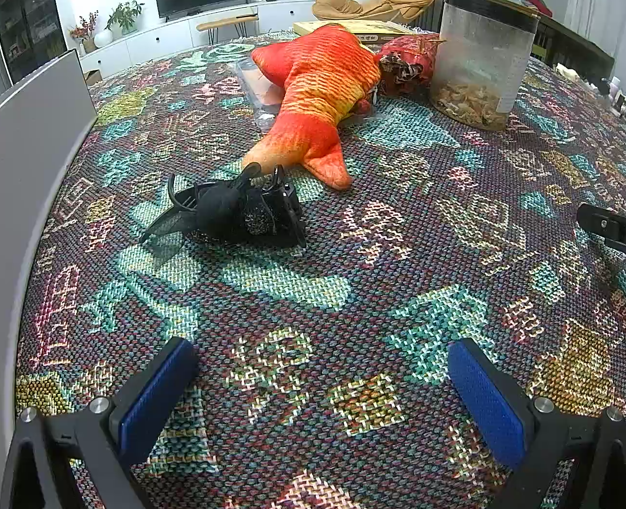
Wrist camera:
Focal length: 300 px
camera range to point <521, 363>: 10.1 centimetres
point <369, 446> camera range: 8.8 centimetres
point <546, 305> observed depth: 11.6 centimetres
